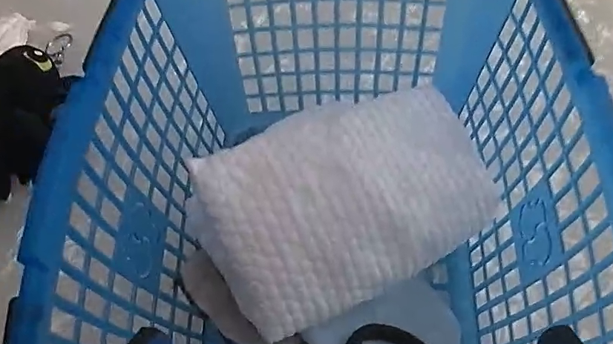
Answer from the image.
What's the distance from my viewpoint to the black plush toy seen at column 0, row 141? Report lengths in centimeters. 25.0 centimeters
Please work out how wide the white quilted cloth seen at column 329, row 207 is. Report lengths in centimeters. 8.9 centimeters
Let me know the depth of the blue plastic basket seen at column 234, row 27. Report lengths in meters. 0.230 meters
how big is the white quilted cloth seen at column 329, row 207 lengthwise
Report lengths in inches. 5.2 inches
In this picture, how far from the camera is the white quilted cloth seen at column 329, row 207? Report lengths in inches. 7.5 inches
